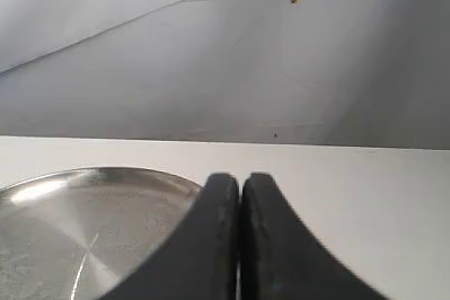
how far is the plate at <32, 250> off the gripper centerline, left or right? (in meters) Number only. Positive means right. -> -0.173
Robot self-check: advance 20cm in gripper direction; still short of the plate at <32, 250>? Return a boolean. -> true
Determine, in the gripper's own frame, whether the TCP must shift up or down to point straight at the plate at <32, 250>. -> down
